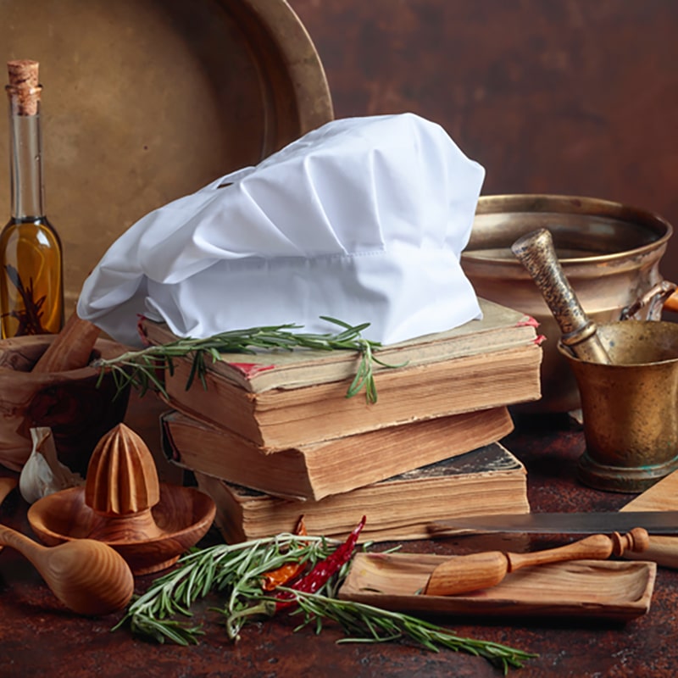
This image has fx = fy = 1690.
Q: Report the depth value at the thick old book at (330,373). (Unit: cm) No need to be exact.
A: 114
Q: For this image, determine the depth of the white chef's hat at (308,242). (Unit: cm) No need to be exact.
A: 119
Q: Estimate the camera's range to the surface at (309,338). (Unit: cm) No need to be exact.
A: 116
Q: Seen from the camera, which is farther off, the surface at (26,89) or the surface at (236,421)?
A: surface at (26,89)
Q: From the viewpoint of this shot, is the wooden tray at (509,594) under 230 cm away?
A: Yes.
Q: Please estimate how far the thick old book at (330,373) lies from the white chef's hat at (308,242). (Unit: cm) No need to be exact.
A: 10
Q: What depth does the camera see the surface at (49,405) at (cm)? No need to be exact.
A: 125
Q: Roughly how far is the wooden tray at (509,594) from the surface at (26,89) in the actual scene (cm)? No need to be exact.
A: 59
